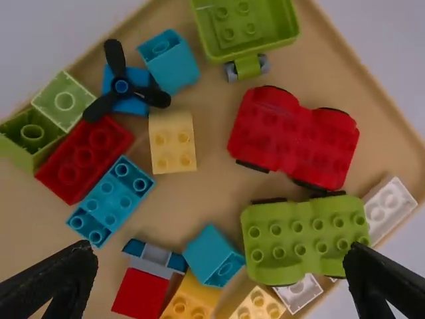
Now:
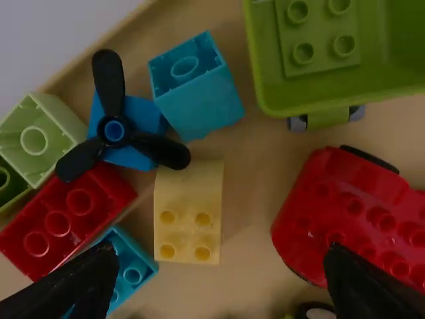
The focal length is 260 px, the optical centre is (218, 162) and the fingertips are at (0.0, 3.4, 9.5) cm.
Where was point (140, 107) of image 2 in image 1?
[136, 73]
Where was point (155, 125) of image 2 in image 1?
[146, 82]
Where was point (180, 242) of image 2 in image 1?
[170, 156]
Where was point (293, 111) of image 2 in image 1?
[226, 56]
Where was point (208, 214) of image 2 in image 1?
[186, 134]
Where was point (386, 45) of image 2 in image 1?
[273, 27]
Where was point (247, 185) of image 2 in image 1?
[208, 123]
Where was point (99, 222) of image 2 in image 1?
[114, 153]
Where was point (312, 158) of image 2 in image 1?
[245, 95]
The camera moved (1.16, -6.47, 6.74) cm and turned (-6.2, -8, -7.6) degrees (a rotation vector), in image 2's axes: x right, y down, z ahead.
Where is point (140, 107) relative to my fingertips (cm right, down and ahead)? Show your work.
Same point in image 1: (136, 73)
Lens distortion: small
Corrected for the turn = (136, 73) rotated by (6.2, 8, 7.6) degrees = (186, 36)
Shift in y = 36 - 107 = -71 px
Pixels from centre = 36 - 162 = -126 px
Depth = (focal length · move down - pixels from centre · move ahead) / shift = (260 · (-6.47) - (-126) · 6.74) / (-71) = (-1682.2 - (-849.24)) / (-71) = -832.96 / (-71) = 11.7 cm
Right of the camera = (x - centre x) · depth / focal length = (140 - 218) · 11.7 / 260 = -3.5 cm
Down from the camera = (y - centre y) · depth / focal length = (107 - 162) · 11.7 / 260 = -2.5 cm
Offset = (right, down, depth) - fingertips = (-3.5, -2.5, 11.7) - (0.0, 3.4, 9.5) = (-3.5, -5.9, 2.2) cm
Between the fingers? no
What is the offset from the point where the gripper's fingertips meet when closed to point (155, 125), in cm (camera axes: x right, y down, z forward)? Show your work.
Same point in image 1: (146, 82)
Lens distortion: small
Corrected for the turn = (146, 82) rotated by (6.2, 8, 7.6) degrees = (195, 46)
Shift in y = 46 - 125 = -79 px
Pixels from centre = 46 - 162 = -116 px
Depth = (focal length · move down - pixels from centre · move ahead) / shift = (260 · (-6.47) - (-116) · 6.74) / (-79) = (-1682.2 - (-781.84)) / (-79) = -900.36 / (-79) = 11.4 cm
Right of the camera = (x - centre x) · depth / focal length = (155 - 218) · 11.4 / 260 = -2.8 cm
Down from the camera = (y - centre y) · depth / focal length = (125 - 162) · 11.4 / 260 = -1.6 cm
Offset = (right, down, depth) - fingertips = (-2.8, -1.6, 11.4) - (0.0, 3.4, 9.5) = (-2.8, -5.0, 1.9) cm
Between the fingers? no
